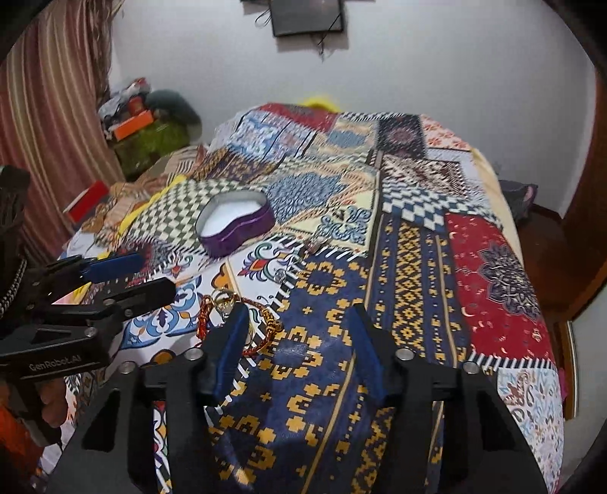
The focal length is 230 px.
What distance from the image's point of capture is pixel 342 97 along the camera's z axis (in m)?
1.149

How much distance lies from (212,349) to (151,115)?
1.678m

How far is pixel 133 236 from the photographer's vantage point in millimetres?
353

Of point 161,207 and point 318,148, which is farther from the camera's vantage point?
point 318,148

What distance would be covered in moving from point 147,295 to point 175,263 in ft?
0.595

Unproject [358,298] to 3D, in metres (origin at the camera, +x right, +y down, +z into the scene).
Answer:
(0.048, 0.036, 0.174)

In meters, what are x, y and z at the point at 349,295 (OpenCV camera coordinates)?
(0.041, 0.034, 0.177)

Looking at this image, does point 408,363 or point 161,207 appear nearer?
point 408,363

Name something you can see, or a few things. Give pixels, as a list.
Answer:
- orange sleeve (14, 436)

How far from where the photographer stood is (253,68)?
1.125 meters

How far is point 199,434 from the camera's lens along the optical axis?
4.2 cm

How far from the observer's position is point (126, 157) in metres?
1.309

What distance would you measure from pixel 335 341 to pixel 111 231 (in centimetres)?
85.5

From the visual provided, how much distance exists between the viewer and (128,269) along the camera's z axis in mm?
163

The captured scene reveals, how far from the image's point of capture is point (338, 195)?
287 millimetres

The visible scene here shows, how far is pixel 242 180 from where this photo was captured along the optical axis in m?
0.451

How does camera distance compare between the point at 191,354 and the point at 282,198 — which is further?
the point at 282,198

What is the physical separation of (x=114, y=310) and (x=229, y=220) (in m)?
0.210
